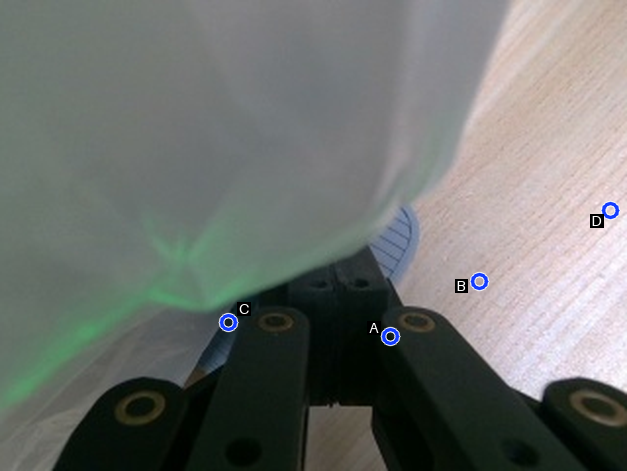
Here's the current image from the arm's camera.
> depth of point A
6.8 centimetres
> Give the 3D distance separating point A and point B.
5.7 centimetres
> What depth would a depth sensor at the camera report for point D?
11.7 centimetres
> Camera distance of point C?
10.5 centimetres
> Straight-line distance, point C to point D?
10.4 centimetres
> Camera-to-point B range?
11.5 centimetres
